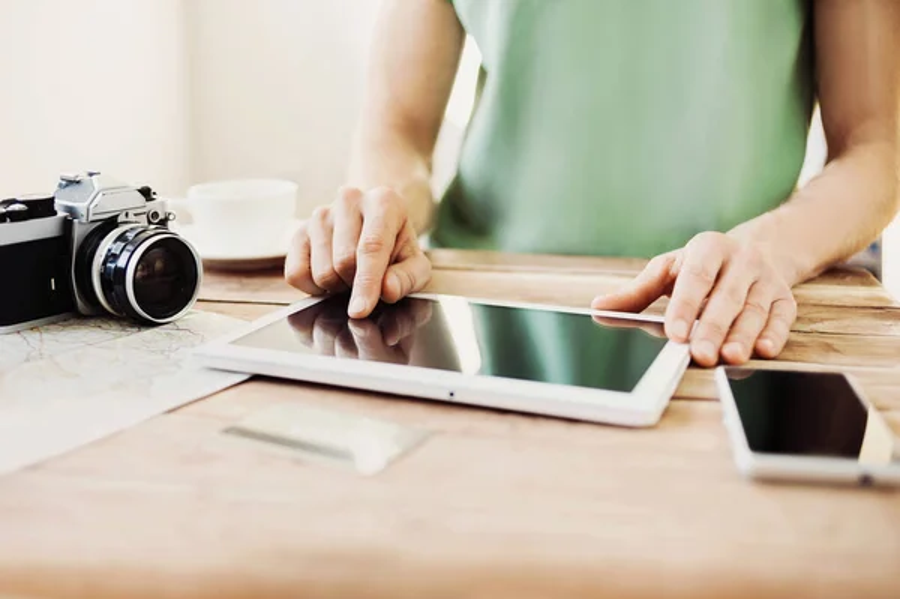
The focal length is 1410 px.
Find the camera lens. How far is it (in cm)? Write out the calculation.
Pixel: (146, 273)
Edge pixels: (93, 260), (198, 288)
Size in pixels = sqrt((198 - 93)^2 + (288 - 260)^2) = 109 px
Physical size ≈ 6.5 cm
Depth = focal length * physical size / size in pixels = 1410 * 6.5 / 109 = 84.1 cm
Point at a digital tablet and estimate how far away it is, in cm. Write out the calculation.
Pixel: (470, 353)
Edge pixels: (200, 349), (686, 367)
Size in pixels = sqrt((686 - 200)^2 + (367 - 349)^2) = 486 px
Physical size ≈ 25.2 cm
Depth = focal length * physical size / size in pixels = 1410 * 25.2 / 486 = 73.1 cm
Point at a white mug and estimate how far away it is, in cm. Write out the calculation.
Pixel: (237, 218)
Edge pixels: (176, 219), (294, 215)
Size in pixels = sqrt((294 - 176)^2 + (219 - 215)^2) = 118 px
Physical size ≈ 8.5 cm
Depth = focal length * physical size / size in pixels = 1410 * 8.5 / 118 = 101.6 cm
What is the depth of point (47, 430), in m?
0.66
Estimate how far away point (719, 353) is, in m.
0.75
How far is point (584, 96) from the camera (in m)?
1.12
